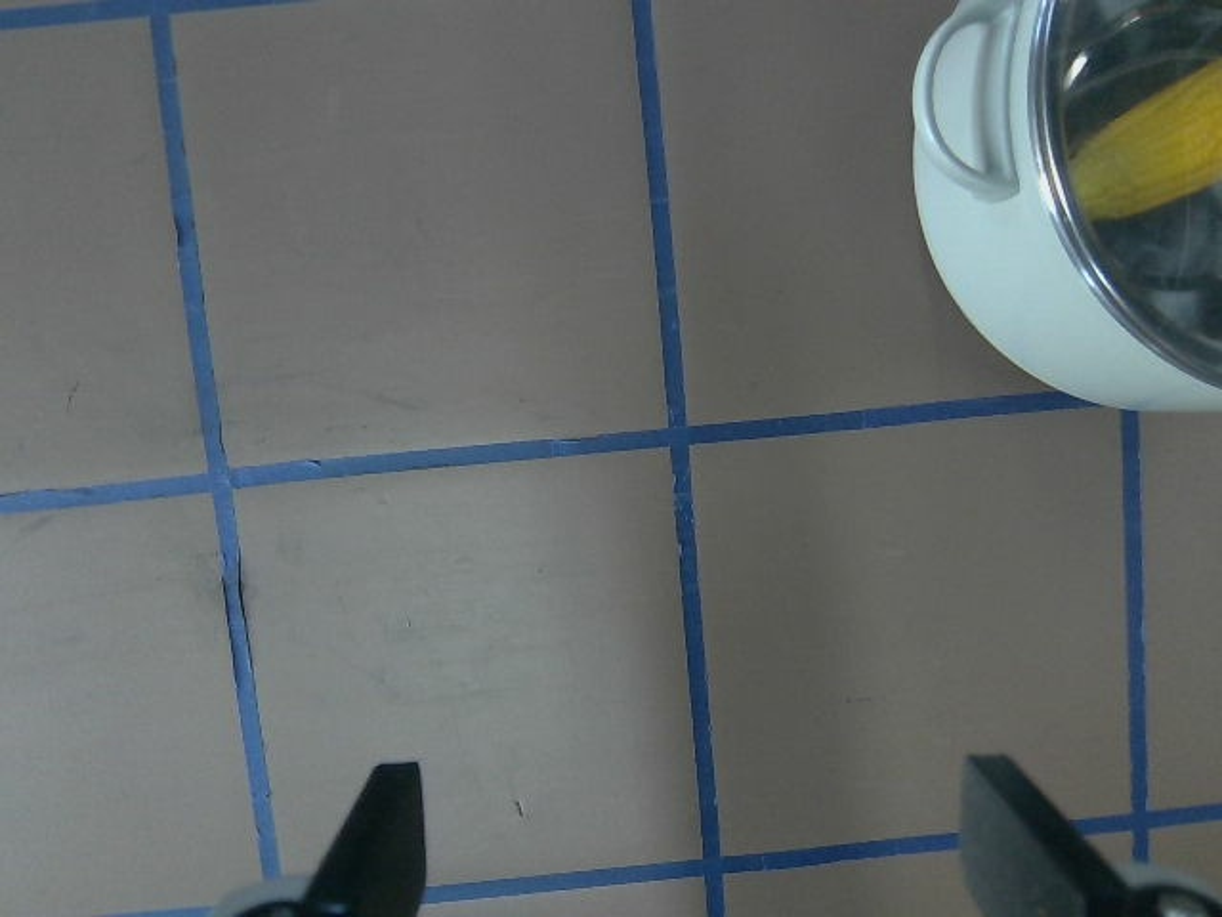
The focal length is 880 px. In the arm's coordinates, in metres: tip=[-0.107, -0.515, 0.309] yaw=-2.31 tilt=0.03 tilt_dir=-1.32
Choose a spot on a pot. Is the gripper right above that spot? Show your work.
Pot: pixel (1096, 295)
Going straight down, the gripper lands at: (631, 523)
Offset right in the image ≈ 0.171 m
Offset up in the image ≈ 0.103 m
Image right, in the arm's axes = (cos(yaw), sin(yaw)) = (cos(-2.31), sin(-2.31)) = (-0.674, -0.739)
Image up, in the arm's axes = (-sin(yaw), cos(yaw)) = (0.739, -0.674)
Move = offset right * image right + offset up * image up = 0.171 * (-0.674, -0.739) + 0.103 * (0.739, -0.674) = (-0.039, -0.196) m
Target = tip + move = (-0.107, -0.515) + (-0.039, -0.196) = (-0.146, -0.711) m
Length of the move = sqrt((-0.039)^2 + (-0.196)^2) = 0.200 m
Lined up (within 0.02 m)? 0.200 >= 0.02, so no
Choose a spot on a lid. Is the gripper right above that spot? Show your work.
Lid: pixel (1114, 218)
Going straight down, the gripper lands at: (631, 523)
Offset right in the image ≈ 0.221 m
Offset up in the image ≈ 0.145 m
Image right, in the arm's axes = (cos(yaw), sin(yaw)) = (cos(-2.31), sin(-2.31)) = (-0.674, -0.739)
Image up, in the arm's axes = (-sin(yaw), cos(yaw)) = (0.739, -0.674)
Move = offset right * image right + offset up * image up = 0.221 * (-0.674, -0.739) + 0.145 * (0.739, -0.674) = (-0.042, -0.261) m
Target = tip + move = (-0.107, -0.515) + (-0.042, -0.261) = (-0.149, -0.776) m
Length of the move = sqrt((-0.042)^2 + (-0.261)^2) = 0.264 m
Lined up (within 0.02 m)? 0.264 >= 0.02, so no
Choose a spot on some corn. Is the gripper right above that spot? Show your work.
Corn: pixel (1156, 153)
Going straight down, the gripper lands at: (631, 523)
Offset right in the image ≈ 0.219 m
Offset up in the image ≈ 0.166 m
Image right, in the arm's axes = (cos(yaw), sin(yaw)) = (cos(-2.31), sin(-2.31)) = (-0.674, -0.739)
Image up, in the arm's axes = (-sin(yaw), cos(yaw)) = (0.739, -0.674)
Move = offset right * image right + offset up * image up = 0.219 * (-0.674, -0.739) + 0.166 * (0.739, -0.674) = (-0.025, -0.274) m
Target = tip + move = (-0.107, -0.515) + (-0.025, -0.274) = (-0.132, -0.789) m
Length of the move = sqrt((-0.025)^2 + (-0.274)^2) = 0.275 m
Lined up (within 0.02 m)? 0.275 >= 0.02, so no
